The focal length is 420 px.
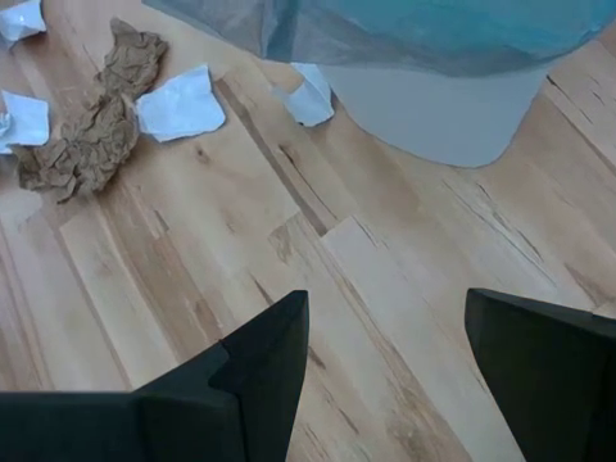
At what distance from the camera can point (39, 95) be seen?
498mm

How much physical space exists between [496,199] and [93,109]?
0.41 m

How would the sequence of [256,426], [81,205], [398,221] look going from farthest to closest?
[81,205], [398,221], [256,426]

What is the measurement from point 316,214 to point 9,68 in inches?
16.84

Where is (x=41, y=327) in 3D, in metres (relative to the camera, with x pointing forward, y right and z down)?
(0.438, -0.265, 0.097)

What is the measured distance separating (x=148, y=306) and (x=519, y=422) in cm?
38.0

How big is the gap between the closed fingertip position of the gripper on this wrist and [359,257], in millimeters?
240

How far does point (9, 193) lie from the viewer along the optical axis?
48.5 cm

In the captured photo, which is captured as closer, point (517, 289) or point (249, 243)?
point (517, 289)

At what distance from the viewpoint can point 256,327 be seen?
0.08 meters

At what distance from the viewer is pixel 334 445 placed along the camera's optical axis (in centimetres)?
32.6

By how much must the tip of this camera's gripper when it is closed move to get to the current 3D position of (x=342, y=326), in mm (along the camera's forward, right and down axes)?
(234, 8, 60)

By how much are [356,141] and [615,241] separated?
0.722 ft

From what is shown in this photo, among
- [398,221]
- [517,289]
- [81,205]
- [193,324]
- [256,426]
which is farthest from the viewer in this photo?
[81,205]

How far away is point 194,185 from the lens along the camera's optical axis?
41.1 centimetres

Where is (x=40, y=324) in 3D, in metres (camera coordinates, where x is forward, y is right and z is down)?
(0.439, -0.267, 0.094)

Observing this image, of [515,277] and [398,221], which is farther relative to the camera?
[398,221]

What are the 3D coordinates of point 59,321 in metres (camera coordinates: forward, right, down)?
(0.433, -0.245, 0.090)

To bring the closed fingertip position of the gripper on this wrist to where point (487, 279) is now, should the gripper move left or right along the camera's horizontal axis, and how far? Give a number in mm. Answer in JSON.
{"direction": "right", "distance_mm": 119}

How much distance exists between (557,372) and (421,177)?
29.0cm

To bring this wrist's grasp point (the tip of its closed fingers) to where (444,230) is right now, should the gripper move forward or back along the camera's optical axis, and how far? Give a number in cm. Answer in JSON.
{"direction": "forward", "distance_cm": 22.0}

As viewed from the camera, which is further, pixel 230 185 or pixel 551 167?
pixel 230 185

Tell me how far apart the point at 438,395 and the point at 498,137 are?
0.20 meters

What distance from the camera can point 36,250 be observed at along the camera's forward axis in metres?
0.46

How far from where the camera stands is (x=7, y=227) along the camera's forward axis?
18.78 inches

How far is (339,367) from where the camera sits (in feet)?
1.10

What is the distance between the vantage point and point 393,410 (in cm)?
31.6
